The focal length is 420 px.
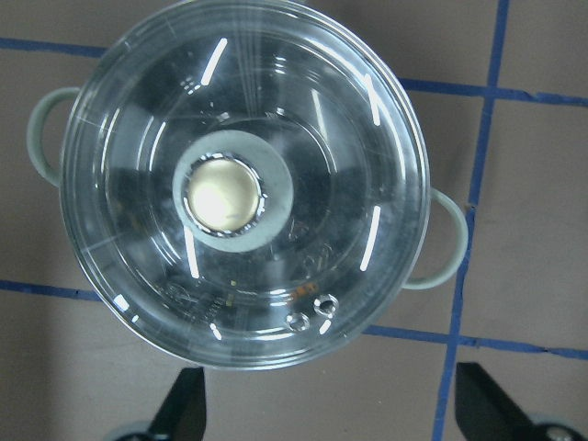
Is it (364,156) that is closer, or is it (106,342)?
(364,156)

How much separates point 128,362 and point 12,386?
13.1 cm

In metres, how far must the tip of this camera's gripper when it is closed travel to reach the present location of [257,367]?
0.145

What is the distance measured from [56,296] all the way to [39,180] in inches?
4.66

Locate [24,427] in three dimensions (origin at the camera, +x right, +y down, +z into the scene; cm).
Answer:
(-29.5, 22.5, 45.1)

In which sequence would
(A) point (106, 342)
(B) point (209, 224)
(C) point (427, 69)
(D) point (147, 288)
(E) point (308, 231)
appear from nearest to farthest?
1. (B) point (209, 224)
2. (D) point (147, 288)
3. (E) point (308, 231)
4. (C) point (427, 69)
5. (A) point (106, 342)

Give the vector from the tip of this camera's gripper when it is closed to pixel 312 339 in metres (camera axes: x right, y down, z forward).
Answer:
(-0.002, 0.024, 0.133)

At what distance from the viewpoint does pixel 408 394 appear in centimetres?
42.8

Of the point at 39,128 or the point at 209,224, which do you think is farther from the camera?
the point at 39,128

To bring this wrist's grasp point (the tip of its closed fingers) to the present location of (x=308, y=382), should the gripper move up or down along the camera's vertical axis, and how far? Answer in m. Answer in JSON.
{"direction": "down", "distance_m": 0.108}

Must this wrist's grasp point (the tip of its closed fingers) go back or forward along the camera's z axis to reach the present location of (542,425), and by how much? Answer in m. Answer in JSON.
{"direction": "back", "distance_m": 0.054}

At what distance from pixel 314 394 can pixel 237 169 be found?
301 millimetres

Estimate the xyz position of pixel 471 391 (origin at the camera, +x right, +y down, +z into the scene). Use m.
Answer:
(0.054, 0.054, 0.132)

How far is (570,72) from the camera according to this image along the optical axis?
386 millimetres

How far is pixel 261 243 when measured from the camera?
0.246 metres

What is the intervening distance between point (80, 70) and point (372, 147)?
0.295m

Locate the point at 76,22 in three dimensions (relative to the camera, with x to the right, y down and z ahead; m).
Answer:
(-0.211, -0.185, 0.401)

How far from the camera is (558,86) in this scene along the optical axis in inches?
15.27

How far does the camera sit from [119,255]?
0.996ft

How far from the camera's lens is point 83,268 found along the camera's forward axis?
28.7 cm

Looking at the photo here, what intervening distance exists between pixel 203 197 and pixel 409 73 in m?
0.261

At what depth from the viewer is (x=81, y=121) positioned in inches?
10.97

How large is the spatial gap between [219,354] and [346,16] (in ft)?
1.020

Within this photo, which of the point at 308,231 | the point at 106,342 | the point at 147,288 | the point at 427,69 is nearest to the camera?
the point at 147,288

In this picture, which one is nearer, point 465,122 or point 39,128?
point 39,128

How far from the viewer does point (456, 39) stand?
0.387 metres

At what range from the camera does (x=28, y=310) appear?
43.6 cm
